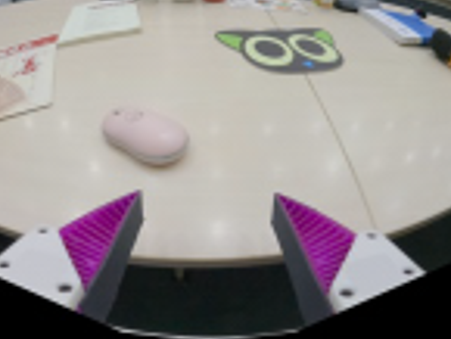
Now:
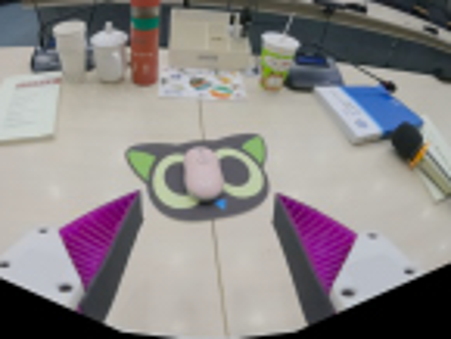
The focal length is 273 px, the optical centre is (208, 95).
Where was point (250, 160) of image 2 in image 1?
[322, 42]
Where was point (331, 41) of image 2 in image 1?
hidden
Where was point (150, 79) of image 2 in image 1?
out of view
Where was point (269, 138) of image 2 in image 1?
[332, 31]
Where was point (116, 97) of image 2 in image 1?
[192, 8]
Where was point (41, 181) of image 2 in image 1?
[135, 57]
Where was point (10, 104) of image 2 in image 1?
[87, 17]
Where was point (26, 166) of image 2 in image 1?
[115, 50]
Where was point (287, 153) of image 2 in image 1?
[350, 42]
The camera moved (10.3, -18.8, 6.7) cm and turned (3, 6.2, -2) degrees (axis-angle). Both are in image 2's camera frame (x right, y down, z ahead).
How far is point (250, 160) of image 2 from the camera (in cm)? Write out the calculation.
Match in image 1: (322, 42)
Lens distortion: too large to triangulate
Estimated depth ≈ 47.0 cm
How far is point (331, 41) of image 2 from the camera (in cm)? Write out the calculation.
Match in image 1: hidden, so can't triangulate
Estimated depth ≈ 275.5 cm
